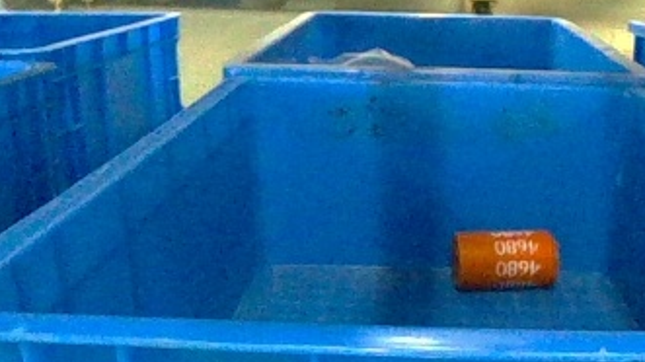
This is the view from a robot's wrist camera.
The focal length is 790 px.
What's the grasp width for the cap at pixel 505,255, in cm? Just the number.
4.5
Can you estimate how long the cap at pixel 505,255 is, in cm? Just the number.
8.2
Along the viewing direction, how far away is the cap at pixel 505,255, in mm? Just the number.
600
